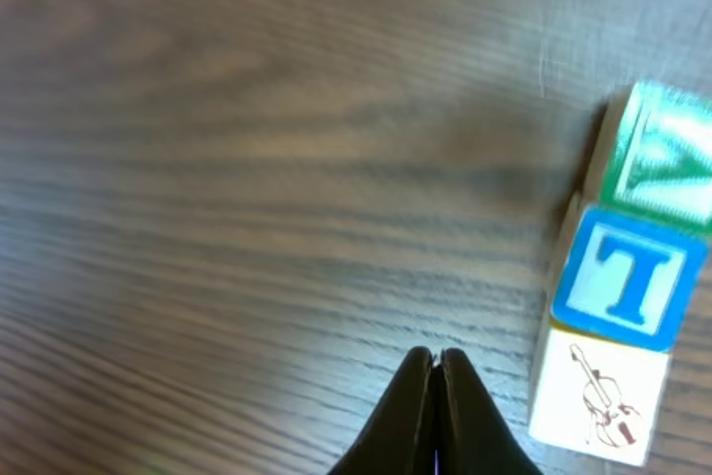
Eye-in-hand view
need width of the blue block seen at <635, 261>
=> Maybe 0.030 m.
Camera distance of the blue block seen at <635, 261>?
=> Around 0.121 m.
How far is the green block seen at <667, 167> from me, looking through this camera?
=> Roughly 0.118 m from the viewpoint.
